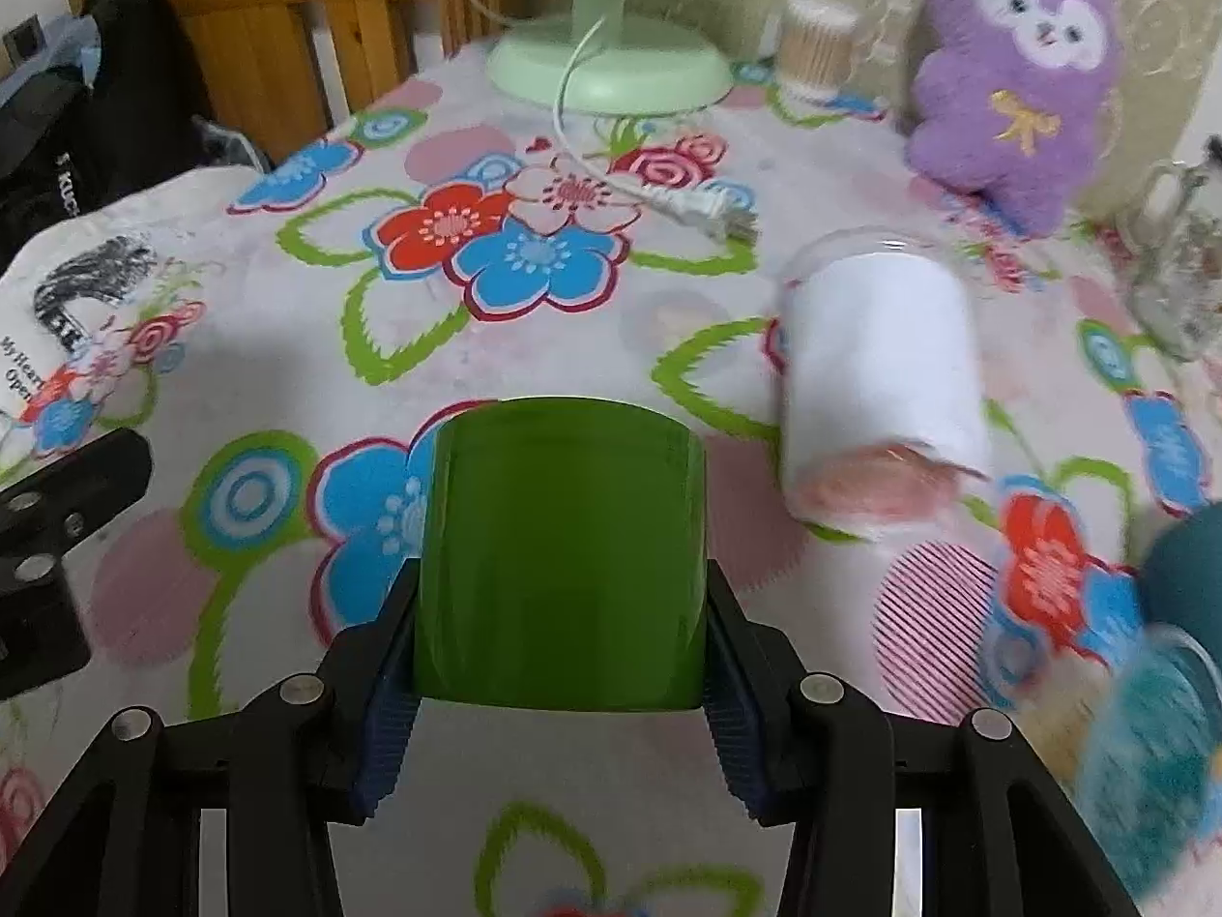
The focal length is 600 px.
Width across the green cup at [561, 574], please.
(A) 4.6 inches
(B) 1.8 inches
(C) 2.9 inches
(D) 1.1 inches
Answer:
(B)
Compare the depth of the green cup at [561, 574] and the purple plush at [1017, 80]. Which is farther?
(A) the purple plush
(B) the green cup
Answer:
(A)
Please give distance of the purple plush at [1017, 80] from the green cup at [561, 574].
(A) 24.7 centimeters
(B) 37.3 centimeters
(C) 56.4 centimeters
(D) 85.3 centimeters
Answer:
(B)
